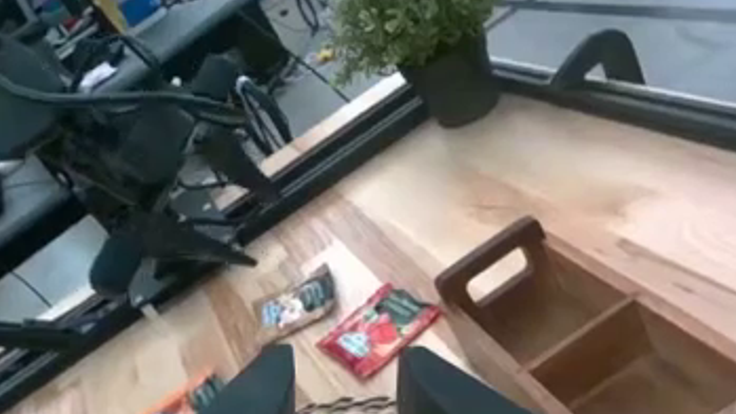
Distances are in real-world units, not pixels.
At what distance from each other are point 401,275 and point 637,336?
208mm

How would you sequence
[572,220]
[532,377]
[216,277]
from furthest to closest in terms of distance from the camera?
[216,277]
[572,220]
[532,377]

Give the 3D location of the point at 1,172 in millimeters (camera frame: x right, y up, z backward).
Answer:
(-683, 67, -1213)

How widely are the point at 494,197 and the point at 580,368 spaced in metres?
0.231

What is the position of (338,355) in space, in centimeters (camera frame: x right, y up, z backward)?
(-2.1, -10.5, -48.2)

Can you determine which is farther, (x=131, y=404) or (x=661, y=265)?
(x=131, y=404)

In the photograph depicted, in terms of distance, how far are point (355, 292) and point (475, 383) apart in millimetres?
450

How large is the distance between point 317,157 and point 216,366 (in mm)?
284

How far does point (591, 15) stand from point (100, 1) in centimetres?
217.8

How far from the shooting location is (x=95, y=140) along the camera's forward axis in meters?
0.436

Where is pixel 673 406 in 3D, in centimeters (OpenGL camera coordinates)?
(14.1, -9.3, -33.4)

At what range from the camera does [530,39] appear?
2.978m

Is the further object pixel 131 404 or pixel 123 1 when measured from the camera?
pixel 123 1

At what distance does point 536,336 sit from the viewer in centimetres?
41.1

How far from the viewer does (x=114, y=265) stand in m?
0.434

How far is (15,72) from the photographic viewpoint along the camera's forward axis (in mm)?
374

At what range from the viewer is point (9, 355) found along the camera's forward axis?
68.8 cm

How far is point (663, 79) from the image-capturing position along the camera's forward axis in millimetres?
2280

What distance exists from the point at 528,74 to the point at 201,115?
331 mm

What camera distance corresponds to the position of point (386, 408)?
0.419m

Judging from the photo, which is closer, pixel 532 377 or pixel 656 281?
pixel 532 377

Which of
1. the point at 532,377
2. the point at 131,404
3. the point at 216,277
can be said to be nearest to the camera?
the point at 532,377

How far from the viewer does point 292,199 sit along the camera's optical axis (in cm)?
70.7
